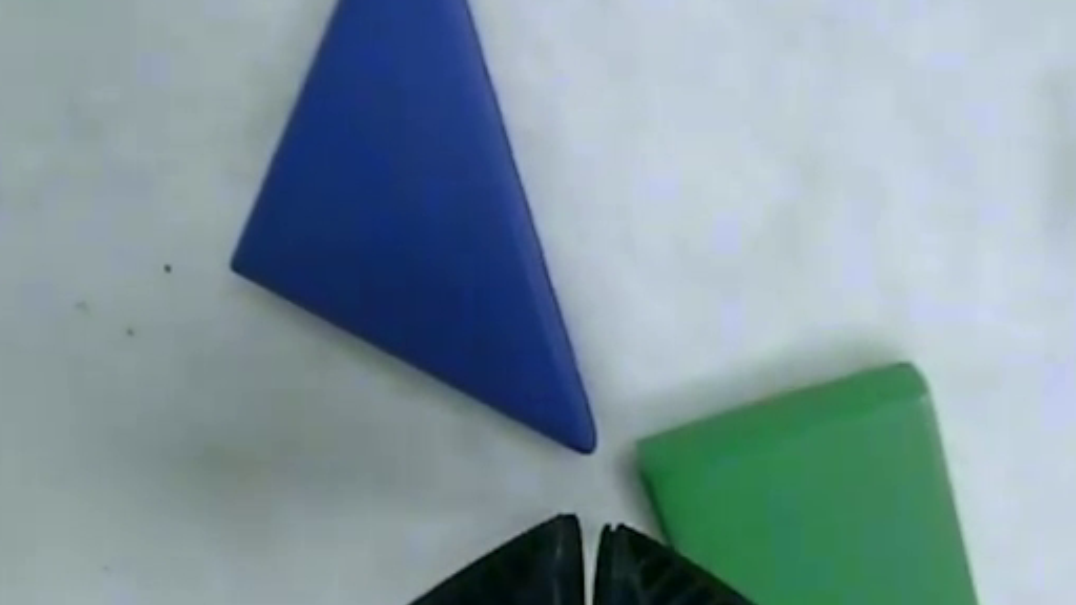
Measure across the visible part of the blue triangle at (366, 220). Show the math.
Actual size: about 3.4 cm
Edges: (232, 261), (518, 174)
Size in pixels = sqrt((518 - 232)^2 + (261 - 174)^2) = 299 px
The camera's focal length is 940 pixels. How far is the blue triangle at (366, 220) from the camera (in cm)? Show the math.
Distance = focal length * actual size / size in pixels = 940 * 3.4 / 299 = 10.7 cm
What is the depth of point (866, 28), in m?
0.101
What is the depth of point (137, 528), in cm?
13.1
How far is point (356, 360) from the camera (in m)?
0.120
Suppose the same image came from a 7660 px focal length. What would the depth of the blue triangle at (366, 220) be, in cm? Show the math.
Distance = focal length * actual size / size in pixels = 7660 * 3.4 / 299 = 87.1 cm
